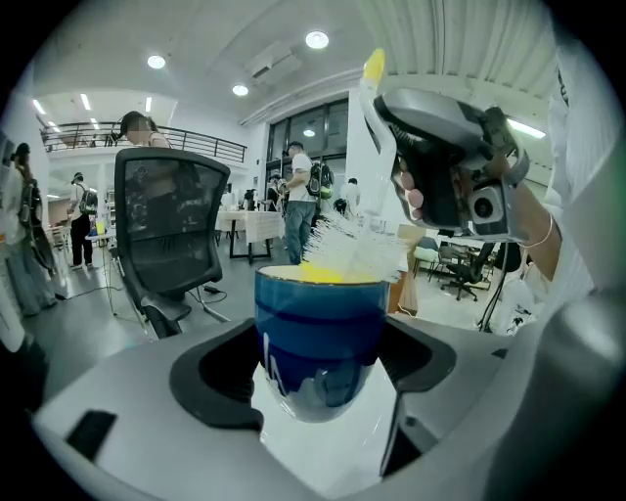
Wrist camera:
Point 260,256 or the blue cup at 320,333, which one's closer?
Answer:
The blue cup at 320,333 is the nearer one.
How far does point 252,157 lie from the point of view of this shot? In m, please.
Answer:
Point 252,157 sits about 4.843 m away.
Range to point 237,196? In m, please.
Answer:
Estimated at 5.198 m.
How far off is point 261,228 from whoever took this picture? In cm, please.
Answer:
It's about 189.9 cm away.
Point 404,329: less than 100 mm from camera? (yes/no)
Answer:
yes
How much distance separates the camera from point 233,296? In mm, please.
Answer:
Close to 1196 mm.
